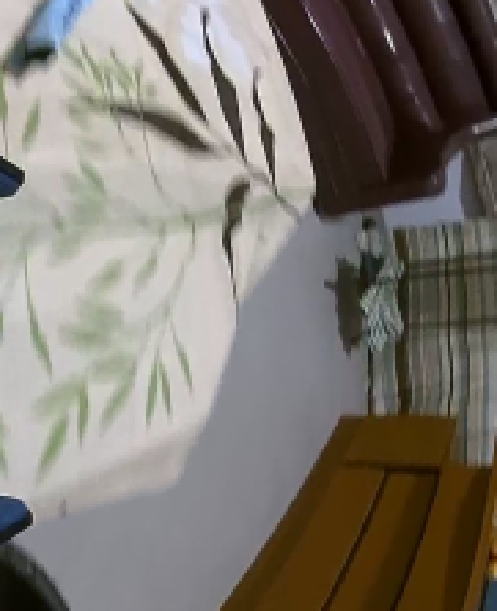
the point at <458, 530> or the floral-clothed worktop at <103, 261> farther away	The point at <458, 530>
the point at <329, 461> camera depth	5 ft
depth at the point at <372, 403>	7 ft
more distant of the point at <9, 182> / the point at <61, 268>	The point at <61, 268>
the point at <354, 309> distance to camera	7 ft
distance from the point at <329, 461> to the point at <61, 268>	5 ft
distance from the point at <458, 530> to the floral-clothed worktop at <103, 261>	4 ft
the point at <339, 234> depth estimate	7 ft
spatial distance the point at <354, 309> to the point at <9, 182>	7 ft
